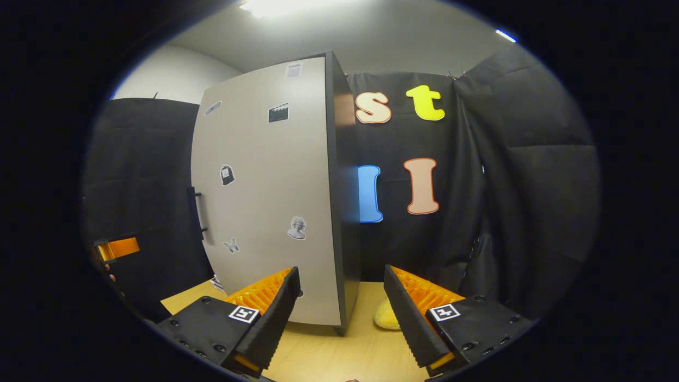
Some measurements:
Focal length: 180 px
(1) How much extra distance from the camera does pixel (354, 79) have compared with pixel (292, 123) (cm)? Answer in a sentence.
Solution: I'd say 52.6 cm.
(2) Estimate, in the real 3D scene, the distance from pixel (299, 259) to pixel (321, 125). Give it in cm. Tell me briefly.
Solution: Somewhere around 29.7 cm.
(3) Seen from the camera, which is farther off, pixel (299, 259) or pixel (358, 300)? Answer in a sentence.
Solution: That's pixel (358, 300).
